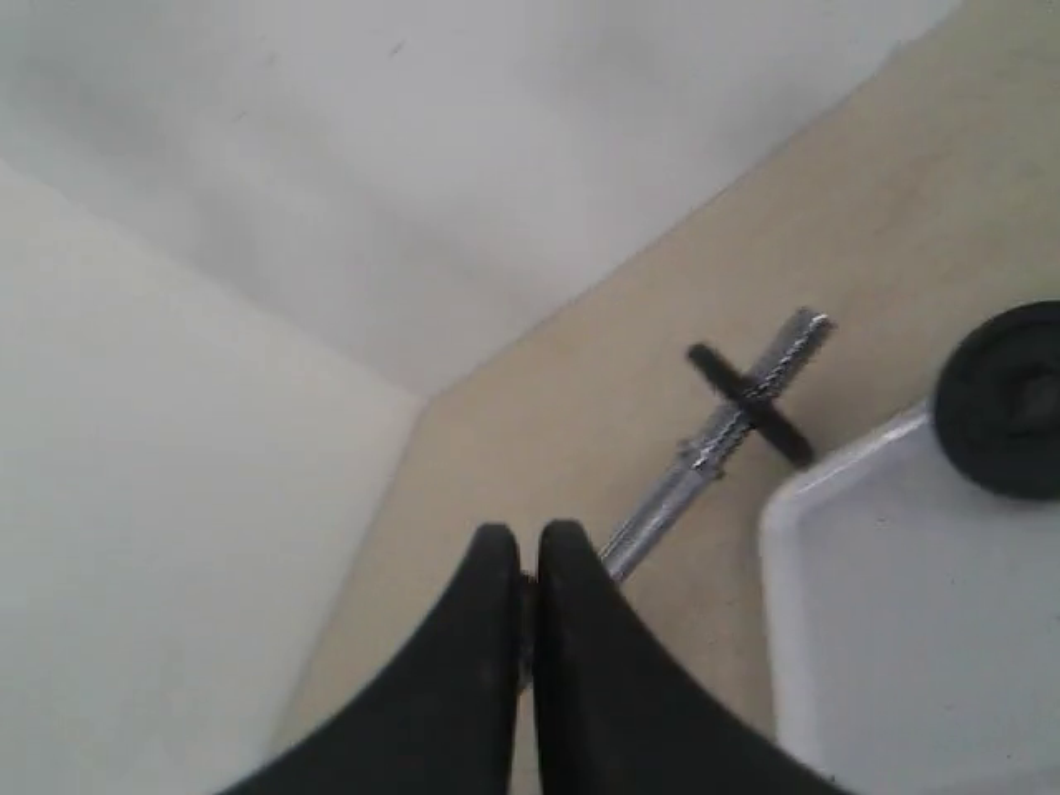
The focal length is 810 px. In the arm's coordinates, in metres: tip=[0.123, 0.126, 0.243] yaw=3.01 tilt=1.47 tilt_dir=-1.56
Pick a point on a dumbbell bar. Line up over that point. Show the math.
Dumbbell bar: pixel (696, 467)
Where the gripper would land: below the image
Error right in the image ≈ -0.097 m
Error up in the image ≈ 0.291 m
Image right, in the arm's axes = (cos(yaw), sin(yaw)) = (cos(3.01), sin(3.01)) = (-0.991, 0.131)
Image up, in the arm's axes = (-sin(yaw), cos(yaw)) = (-0.131, -0.991)
Move = error right × image right + error up × image up = -0.097 × (-0.991, 0.131) + 0.291 × (-0.131, -0.991) = (0.058, -0.301) m
Target = tip + move = (0.123, 0.126) + (0.058, -0.301) = (0.181, -0.175) m
Distance to move = √(0.058² + (-0.301)²) = 0.307 m
Lined up already (within 0.02 m)? 0.307 ≥ 0.02, so no
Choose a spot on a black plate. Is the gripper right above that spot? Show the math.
Black plate: pixel (1007, 398)
Where the gripper would land: below the image
Error right in the image ≈ 0.047 m
Error up in the image ≈ 0.221 m
Image right, in the arm's axes = (cos(yaw), sin(yaw)) = (cos(3.01), sin(3.01)) = (-0.991, 0.131)
Image up, in the arm's axes = (-sin(yaw), cos(yaw)) = (-0.131, -0.991)
Move = error right × image right + error up × image up = 0.047 × (-0.991, 0.131) + 0.221 × (-0.131, -0.991) = (-0.076, -0.213) m
Target = tip + move = (0.123, 0.126) + (-0.076, -0.213) = (0.047, -0.087) m
Distance to move = √((-0.076)² + (-0.213)²) = 0.226 m
Lined up (within 0.02 m)? 0.226 ≥ 0.02, so no
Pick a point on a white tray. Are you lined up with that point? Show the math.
White tray: pixel (895, 628)
Where the gripper would land: below the image
Error right in the image ≈ -0.055 m
Error up in the image ≈ 0.172 m
Image right, in the arm's axes = (cos(yaw), sin(yaw)) = (cos(3.01), sin(3.01)) = (-0.991, 0.131)
Image up, in the arm's axes = (-sin(yaw), cos(yaw)) = (-0.131, -0.991)
Move = error right × image right + error up × image up = -0.055 × (-0.991, 0.131) + 0.172 × (-0.131, -0.991) = (0.032, -0.178) m
Target = tip + move = (0.123, 0.126) + (0.032, -0.178) = (0.155, -0.052) m
Distance to move = √(0.032² + (-0.178)²) = 0.181 m
Lined up (within 0.02 m)? 0.181 ≥ 0.02, so no
